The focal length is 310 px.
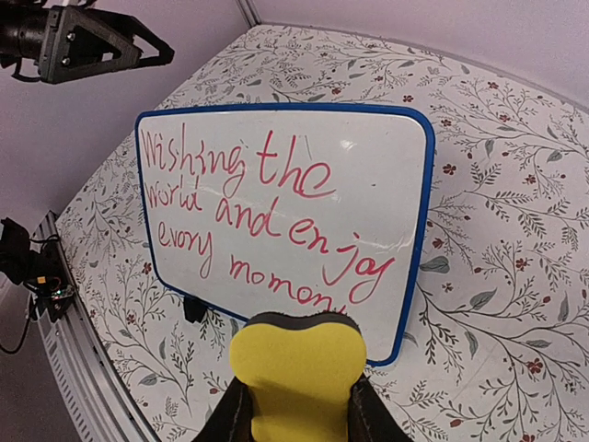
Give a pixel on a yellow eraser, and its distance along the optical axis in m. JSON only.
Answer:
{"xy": [295, 368], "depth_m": 0.080}

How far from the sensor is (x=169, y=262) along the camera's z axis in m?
0.345

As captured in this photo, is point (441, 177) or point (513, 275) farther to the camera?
point (441, 177)

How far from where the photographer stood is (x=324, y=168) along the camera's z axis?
8.63 inches

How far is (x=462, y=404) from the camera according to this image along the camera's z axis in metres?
0.225

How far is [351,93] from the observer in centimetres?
46.3

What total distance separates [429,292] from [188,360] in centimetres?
27.7

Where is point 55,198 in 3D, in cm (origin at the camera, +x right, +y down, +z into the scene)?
(-57.7, -5.1, 60.1)

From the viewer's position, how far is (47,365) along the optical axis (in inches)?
15.00

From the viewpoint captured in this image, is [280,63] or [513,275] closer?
[513,275]

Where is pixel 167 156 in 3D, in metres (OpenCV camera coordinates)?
(-0.130, -0.064, 0.294)

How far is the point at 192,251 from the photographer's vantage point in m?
0.317

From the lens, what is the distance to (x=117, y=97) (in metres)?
0.609

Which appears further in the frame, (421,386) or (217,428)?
(421,386)

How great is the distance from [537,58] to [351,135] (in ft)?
1.372

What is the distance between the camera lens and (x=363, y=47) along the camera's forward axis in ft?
1.715

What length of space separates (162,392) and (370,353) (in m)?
0.251

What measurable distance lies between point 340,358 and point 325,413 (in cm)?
2.0
